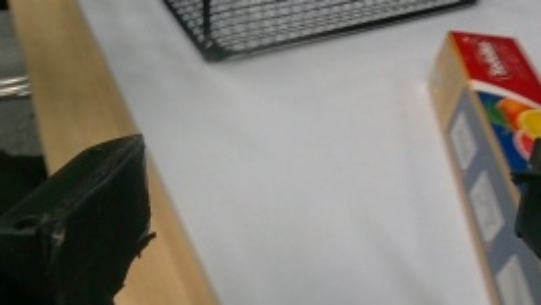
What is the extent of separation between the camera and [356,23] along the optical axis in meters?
0.413

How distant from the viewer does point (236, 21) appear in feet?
1.333

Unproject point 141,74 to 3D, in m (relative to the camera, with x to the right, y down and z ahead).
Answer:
(-0.100, -0.061, 0.344)

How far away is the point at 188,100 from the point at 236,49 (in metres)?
0.071

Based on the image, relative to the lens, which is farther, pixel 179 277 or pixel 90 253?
pixel 179 277

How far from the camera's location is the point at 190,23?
397mm

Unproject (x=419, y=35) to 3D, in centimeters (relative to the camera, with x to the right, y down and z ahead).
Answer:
(14.4, -11.2, 41.5)

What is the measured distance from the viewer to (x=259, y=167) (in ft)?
0.929

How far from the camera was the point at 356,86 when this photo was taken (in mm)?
352

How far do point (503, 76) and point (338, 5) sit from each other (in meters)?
0.204

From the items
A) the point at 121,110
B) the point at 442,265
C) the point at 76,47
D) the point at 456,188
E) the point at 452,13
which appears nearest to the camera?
the point at 442,265

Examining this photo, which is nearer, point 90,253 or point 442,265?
point 90,253

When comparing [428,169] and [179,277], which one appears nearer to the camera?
[179,277]

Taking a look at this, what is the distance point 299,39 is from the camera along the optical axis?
0.388 m

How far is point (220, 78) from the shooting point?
347 mm

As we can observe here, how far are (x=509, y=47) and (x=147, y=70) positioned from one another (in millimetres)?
271

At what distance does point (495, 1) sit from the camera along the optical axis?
0.480 m

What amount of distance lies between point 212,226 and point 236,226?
14 mm

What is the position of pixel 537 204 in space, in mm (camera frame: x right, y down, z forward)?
(50, 10, 81)

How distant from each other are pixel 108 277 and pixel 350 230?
19.4 centimetres

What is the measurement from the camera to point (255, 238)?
0.246 metres

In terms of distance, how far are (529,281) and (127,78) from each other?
291 millimetres

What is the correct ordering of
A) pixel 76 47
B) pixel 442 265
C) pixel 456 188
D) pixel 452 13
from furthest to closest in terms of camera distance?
pixel 452 13 > pixel 76 47 > pixel 456 188 > pixel 442 265
